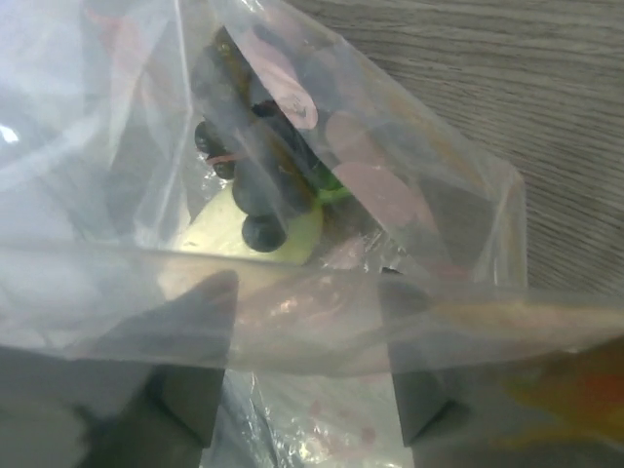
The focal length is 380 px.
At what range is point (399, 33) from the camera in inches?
6.16

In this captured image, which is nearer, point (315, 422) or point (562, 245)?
point (562, 245)

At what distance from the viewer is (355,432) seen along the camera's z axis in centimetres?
21.5

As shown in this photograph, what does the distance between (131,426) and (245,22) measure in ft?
0.667

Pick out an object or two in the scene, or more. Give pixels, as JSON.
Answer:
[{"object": "pale radish", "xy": [201, 239]}]

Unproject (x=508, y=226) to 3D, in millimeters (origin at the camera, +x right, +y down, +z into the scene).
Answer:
(72, -2, 139)

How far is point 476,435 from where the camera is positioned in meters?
0.067

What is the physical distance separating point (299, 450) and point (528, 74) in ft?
0.797

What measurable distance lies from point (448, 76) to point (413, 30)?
0.025 meters

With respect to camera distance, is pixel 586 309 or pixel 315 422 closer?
pixel 586 309

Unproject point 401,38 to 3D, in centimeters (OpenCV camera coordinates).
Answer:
(3.6, -8.0, 15.6)

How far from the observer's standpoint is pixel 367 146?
0.169m

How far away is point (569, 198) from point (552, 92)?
0.116 ft

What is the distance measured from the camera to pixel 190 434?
0.316 feet

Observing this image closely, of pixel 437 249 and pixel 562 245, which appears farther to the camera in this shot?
pixel 437 249

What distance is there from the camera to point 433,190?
15.5 centimetres

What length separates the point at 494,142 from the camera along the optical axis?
139mm

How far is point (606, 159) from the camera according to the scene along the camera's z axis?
0.117 metres
